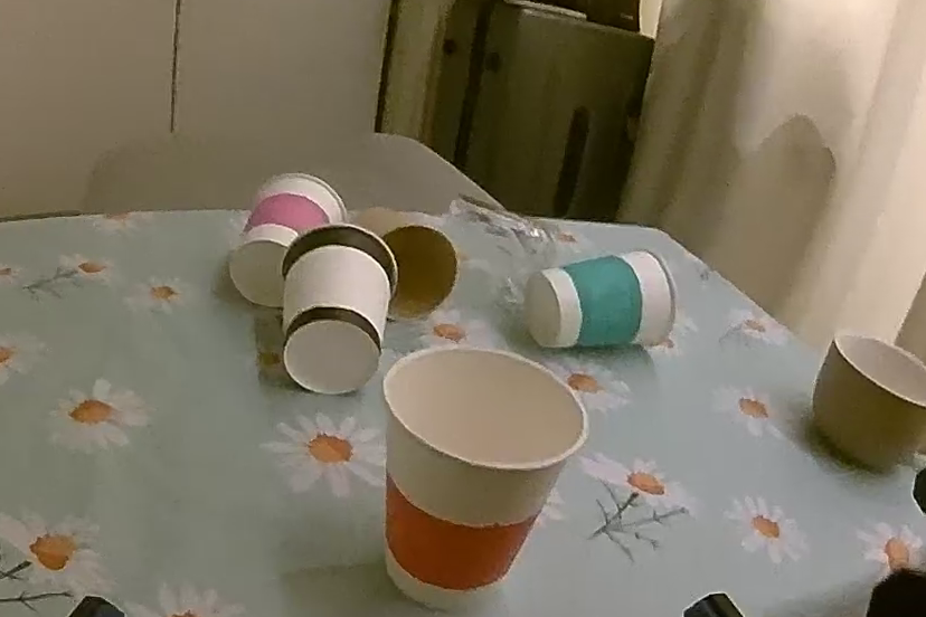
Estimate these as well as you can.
Q: Compute the real length of the red-banded cup at (x=482, y=433).
A: 0.4 in B: 3.8 in C: 1.8 in D: 0.8 in
A: B
Q: 1.5 in of clearance, enough for the red-banded cup at (x=482, y=433)?
A: Yes B: No
A: B
Q: Is it the red-banded cup at (x=482, y=433) or the daisy-print cloth that's closer to the camera?
A: the red-banded cup B: the daisy-print cloth
A: A
Q: How far would I have to move to get from the red-banded cup at (x=482, y=433) to the beige mug at (x=886, y=407) in a straight line?
A: 4.9 in B: 7.8 in C: 12.3 in
A: C
Q: The beige mug at (x=886, y=407) is how far from the camera?
A: 42.1 in B: 71.3 in C: 24.9 in D: 14.7 in
A: D
